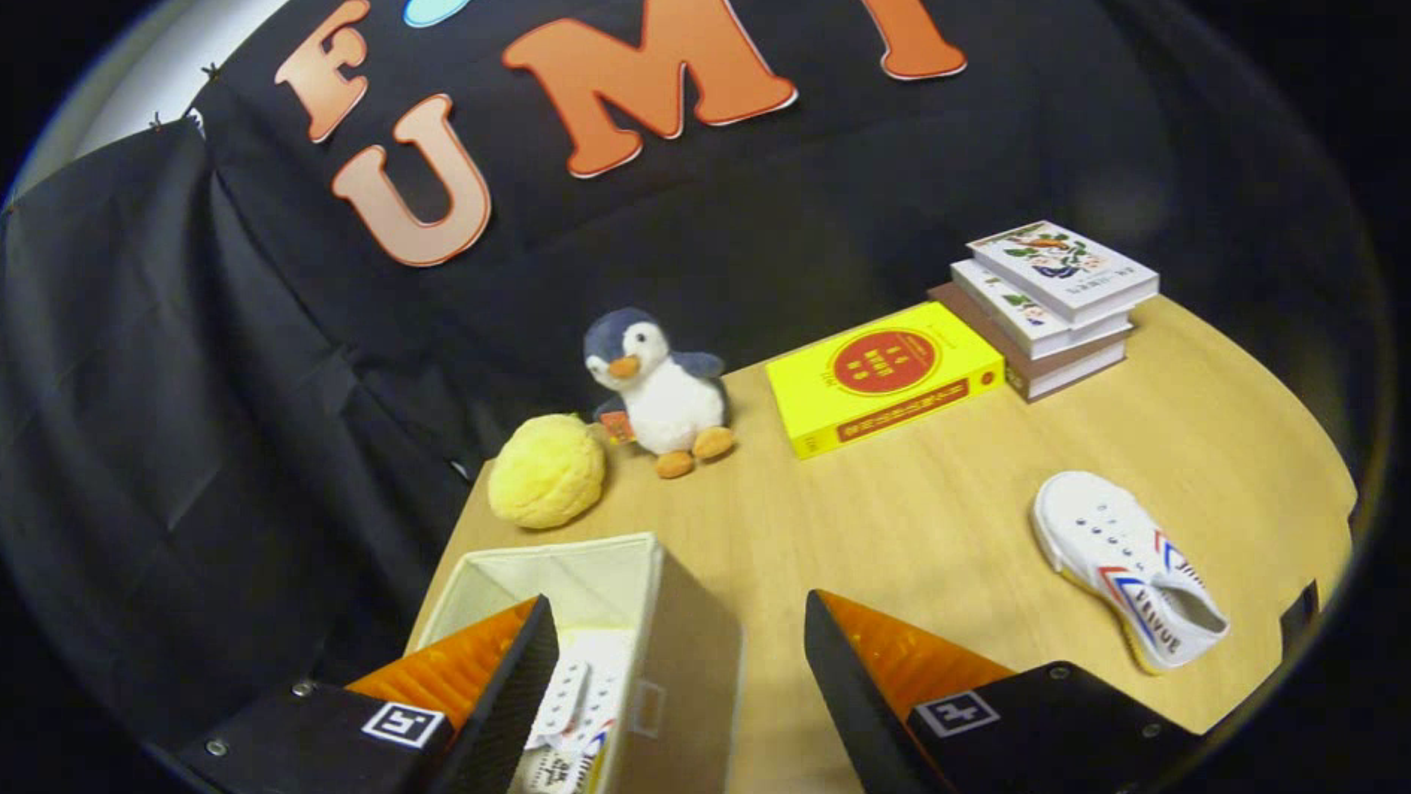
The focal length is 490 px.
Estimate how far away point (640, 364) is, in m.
0.549
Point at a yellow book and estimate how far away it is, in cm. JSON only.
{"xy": [880, 378], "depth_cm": 53.1}
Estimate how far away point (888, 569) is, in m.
0.370
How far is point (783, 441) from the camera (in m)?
0.571
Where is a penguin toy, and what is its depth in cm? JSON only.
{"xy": [658, 393], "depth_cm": 57.0}
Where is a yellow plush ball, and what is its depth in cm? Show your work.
Position in the image: (549, 470)
Opposite edges: (491, 473), (607, 473)
Span in the image = 607 - 491 = 116 px
True span ≈ 14.5 cm
Depth = focal length × true span / span in the image = 490 × 14.5 / 116 = 61.2 cm
